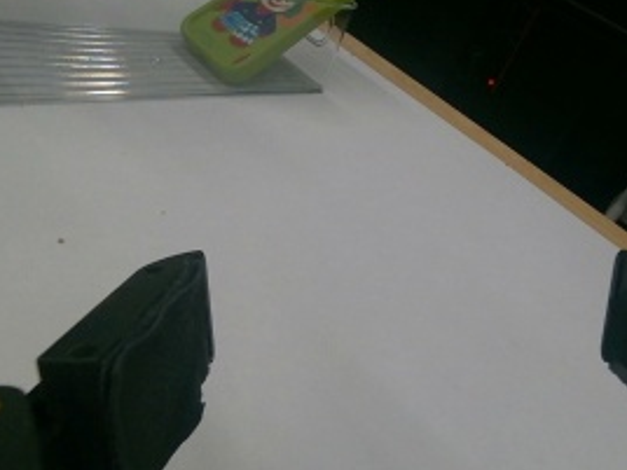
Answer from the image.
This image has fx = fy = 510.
[INFO] camera-to-surface at <497, 403> distance (millimeters): 224
[INFO] viewer distance to the surface at <281, 272> (millimeters): 247
[INFO] closer to viewer the surface at <583, 443> vs the surface at <607, 87>: surface at <583, 443>
[INFO] the surface at <462, 59> distance to camera (millimeters): 1728
[INFO] the surface at <270, 47> z distance from camera (millimeters): 365
[INFO] spatial distance the surface at <607, 87> to the surface at <462, 59> (millimeters): 480
[INFO] the surface at <499, 52> depth value (millimeters): 1812
